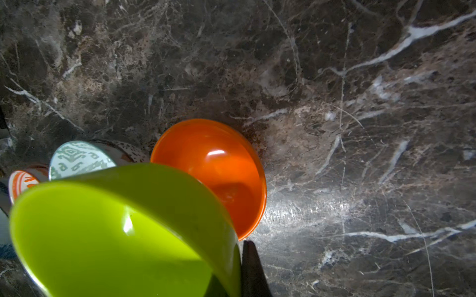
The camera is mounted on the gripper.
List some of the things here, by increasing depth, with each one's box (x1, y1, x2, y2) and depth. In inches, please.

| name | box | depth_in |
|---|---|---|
| white patterned bowl | [49, 141, 130, 180] | 6.9 |
| orange bowl | [150, 119, 267, 240] | 6.9 |

